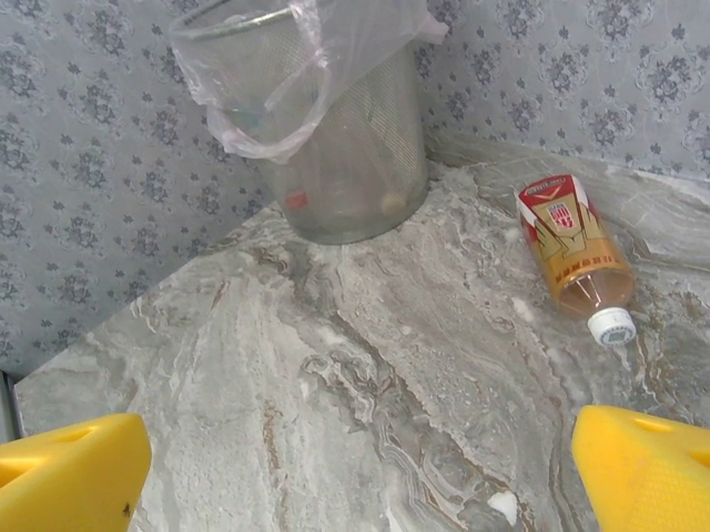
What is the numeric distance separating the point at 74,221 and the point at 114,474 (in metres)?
0.616

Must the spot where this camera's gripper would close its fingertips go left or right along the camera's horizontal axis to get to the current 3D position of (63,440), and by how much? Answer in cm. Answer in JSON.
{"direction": "left", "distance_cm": 5.4}

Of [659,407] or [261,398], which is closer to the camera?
[659,407]

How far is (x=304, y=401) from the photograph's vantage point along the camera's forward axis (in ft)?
1.348

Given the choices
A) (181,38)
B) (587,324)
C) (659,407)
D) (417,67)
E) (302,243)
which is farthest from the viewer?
(417,67)

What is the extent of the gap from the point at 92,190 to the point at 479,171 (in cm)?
53.2

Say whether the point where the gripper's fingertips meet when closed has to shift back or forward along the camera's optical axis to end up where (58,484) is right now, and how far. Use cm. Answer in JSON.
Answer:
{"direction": "back", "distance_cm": 2.5}

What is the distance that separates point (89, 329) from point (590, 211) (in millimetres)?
690

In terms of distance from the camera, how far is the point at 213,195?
70.5cm

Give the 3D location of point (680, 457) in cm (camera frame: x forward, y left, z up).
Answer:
(6.6, -5.0, -3.0)

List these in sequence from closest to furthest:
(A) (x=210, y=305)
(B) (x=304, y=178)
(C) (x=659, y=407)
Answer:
(C) (x=659, y=407) → (B) (x=304, y=178) → (A) (x=210, y=305)

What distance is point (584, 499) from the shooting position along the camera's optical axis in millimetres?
291

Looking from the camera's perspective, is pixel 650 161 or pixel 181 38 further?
pixel 650 161

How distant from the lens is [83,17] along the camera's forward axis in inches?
20.21

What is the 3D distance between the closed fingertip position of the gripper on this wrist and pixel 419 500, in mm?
270

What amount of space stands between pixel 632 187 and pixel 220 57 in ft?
1.526

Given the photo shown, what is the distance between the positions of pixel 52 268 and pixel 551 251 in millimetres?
628

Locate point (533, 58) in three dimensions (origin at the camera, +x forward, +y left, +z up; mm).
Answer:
(548, -225, 266)

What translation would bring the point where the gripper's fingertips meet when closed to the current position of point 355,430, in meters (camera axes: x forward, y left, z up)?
(0.281, 0.002, -0.107)

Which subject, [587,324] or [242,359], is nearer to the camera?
[587,324]

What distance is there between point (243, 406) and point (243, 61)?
12.98 inches

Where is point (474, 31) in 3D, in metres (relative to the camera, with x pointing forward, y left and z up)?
(0.585, -0.160, 0.320)

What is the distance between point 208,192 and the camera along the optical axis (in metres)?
0.698

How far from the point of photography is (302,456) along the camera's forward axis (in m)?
0.372

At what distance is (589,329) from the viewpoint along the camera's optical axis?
347 mm

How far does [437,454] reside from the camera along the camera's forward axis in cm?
34.0

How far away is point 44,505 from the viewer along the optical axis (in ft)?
0.214
